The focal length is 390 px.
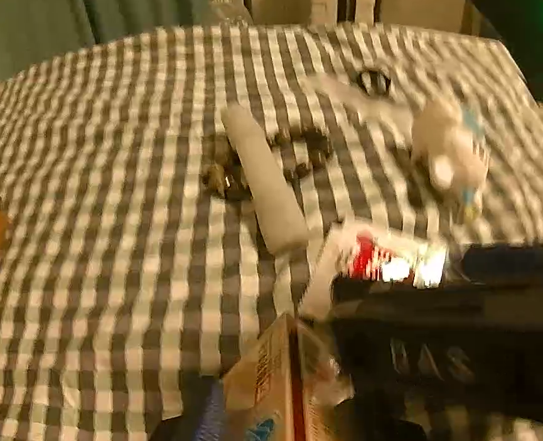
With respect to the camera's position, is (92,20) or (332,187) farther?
(92,20)

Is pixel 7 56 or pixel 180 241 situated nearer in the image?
pixel 180 241

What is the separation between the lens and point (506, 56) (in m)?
0.356

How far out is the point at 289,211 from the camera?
201 mm

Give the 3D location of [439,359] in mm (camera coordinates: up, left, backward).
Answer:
(-26, -33, -68)

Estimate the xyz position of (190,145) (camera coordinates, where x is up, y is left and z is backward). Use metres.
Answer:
(0.054, 0.057, -0.268)

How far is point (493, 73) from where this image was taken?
1.076 ft

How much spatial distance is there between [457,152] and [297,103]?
0.138m

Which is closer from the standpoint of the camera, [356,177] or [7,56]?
[356,177]

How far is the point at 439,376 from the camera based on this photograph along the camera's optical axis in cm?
6.8

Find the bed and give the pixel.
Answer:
(103, 214)

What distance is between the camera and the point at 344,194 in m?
0.223

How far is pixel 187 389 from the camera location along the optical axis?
0.152 metres

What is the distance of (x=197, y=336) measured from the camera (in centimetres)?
17.0

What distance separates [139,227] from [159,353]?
0.085 m

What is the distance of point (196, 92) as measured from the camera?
1.037 ft

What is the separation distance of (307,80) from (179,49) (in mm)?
136

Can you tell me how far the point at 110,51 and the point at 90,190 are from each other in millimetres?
200
